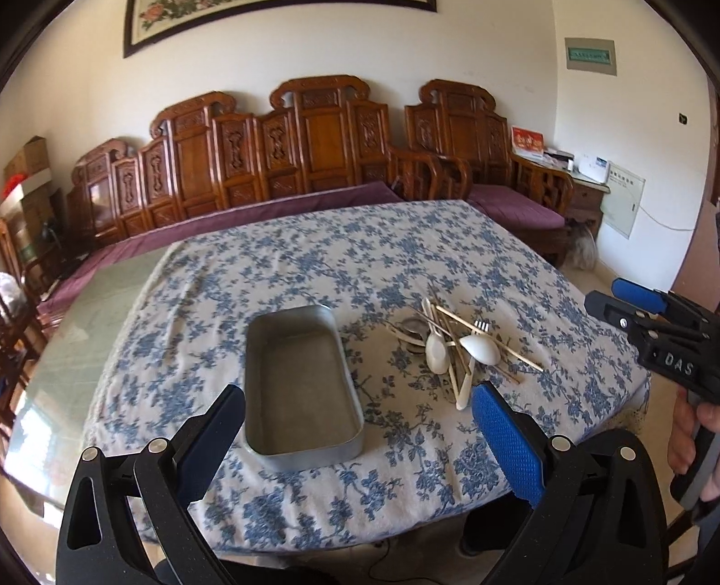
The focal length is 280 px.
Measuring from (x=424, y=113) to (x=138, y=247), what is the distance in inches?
65.69

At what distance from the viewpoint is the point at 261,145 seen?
1.239m

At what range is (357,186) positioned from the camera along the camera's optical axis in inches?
55.88

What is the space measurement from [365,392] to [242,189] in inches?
52.22

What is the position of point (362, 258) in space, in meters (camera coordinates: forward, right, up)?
(0.598, 0.006, 0.074)

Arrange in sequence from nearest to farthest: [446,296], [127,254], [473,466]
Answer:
[473,466] → [446,296] → [127,254]

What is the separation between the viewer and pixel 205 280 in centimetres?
55.7

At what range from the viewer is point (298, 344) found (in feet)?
1.312

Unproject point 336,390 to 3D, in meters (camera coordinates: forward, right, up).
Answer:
(0.338, -0.029, -0.124)

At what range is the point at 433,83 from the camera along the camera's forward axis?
1.228m

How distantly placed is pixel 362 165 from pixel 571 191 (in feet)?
3.642

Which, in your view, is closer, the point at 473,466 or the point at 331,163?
the point at 473,466

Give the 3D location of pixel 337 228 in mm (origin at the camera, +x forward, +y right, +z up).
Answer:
(725, -59, 168)

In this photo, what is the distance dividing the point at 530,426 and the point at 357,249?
57.4cm

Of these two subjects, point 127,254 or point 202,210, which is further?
point 202,210

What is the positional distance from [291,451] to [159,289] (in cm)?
52.1

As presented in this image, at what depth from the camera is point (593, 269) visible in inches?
56.38

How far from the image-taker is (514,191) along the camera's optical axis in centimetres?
141.1

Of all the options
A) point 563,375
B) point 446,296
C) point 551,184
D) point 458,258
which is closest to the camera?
point 563,375

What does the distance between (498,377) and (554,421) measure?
10.5cm

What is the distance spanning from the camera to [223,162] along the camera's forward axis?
122.6 centimetres

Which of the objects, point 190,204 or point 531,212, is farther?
point 190,204

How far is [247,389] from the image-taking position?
288 mm
